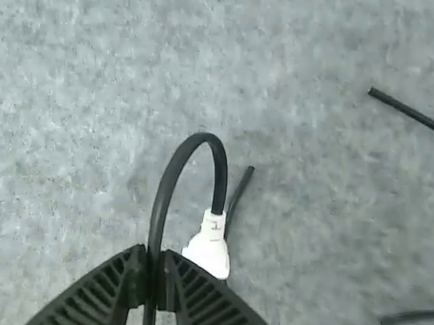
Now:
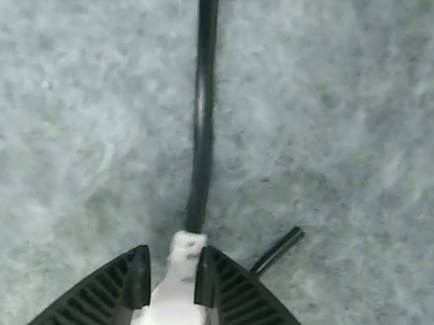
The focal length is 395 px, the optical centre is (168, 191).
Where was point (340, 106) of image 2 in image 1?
[252, 92]
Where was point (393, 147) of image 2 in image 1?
[292, 105]
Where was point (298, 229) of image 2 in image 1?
[254, 168]
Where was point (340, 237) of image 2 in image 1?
[284, 165]
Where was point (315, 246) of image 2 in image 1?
[272, 175]
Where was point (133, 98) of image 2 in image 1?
[139, 123]
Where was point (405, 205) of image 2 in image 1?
[315, 134]
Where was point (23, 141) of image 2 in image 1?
[86, 163]
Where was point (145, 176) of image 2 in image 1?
[156, 163]
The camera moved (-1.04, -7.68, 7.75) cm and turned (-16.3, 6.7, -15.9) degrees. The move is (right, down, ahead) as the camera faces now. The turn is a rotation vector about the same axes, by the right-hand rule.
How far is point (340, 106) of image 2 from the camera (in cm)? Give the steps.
Match in image 1: (252, 92)
Lens distortion: small
Corrected for the turn = (252, 92) rotated by (16.3, -6.7, 15.9) degrees = (254, -11)
Parallax in y = -11 - 106 = -117 px
Pixels from centre = -11 - 191 = -202 px
Depth = (focal length * move down - pixels from centre * move ahead) / parallax = (395 * (-7.68) - (-202) * 7.75) / (-117) = (-3033.6 - (-1565.5)) / (-117) = -1468.1 / (-117) = 12.5 cm
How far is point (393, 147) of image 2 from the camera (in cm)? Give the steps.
Match in image 1: (292, 105)
Lens distortion: small
Corrected for the turn = (292, 105) rotated by (16.3, -6.7, 15.9) degrees = (288, 18)
Parallax in y = 18 - 147 = -129 px
Pixels from centre = 18 - 191 = -173 px
Depth = (focal length * move down - pixels from centre * move ahead) / parallax = (395 * (-7.68) - (-173) * 7.75) / (-129) = (-3033.6 - (-1340.75)) / (-129) = -1692.85 / (-129) = 13.1 cm
